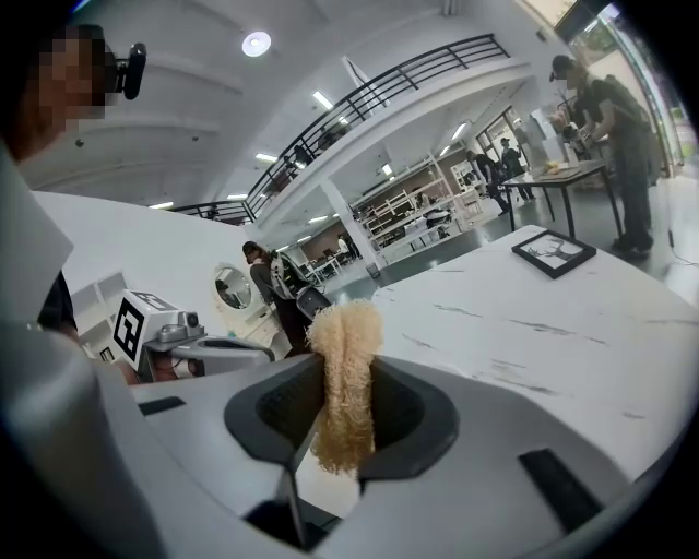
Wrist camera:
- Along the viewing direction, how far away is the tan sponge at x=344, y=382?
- 0.3 ft
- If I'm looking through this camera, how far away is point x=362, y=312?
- 0.3 ft
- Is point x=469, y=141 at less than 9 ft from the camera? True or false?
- False
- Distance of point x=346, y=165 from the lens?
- 10.9 ft
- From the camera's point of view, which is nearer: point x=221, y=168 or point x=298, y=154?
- Point x=298, y=154
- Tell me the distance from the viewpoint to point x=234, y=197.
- 20.0 ft
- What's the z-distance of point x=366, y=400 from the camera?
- 0.3 ft
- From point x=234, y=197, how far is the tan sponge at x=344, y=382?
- 28.2 ft
